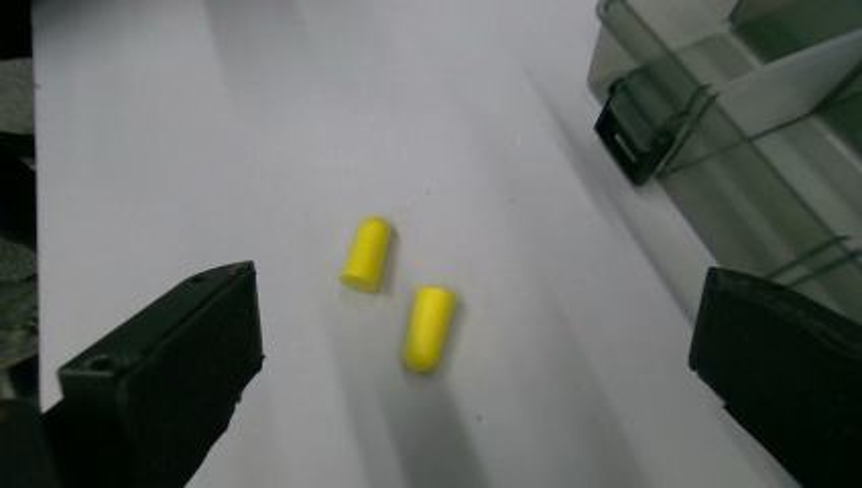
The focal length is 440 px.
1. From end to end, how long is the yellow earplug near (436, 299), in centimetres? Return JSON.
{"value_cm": 2.5}
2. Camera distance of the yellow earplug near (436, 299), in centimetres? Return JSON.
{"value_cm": 13.5}
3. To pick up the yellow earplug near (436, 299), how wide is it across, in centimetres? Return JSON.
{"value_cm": 1.1}
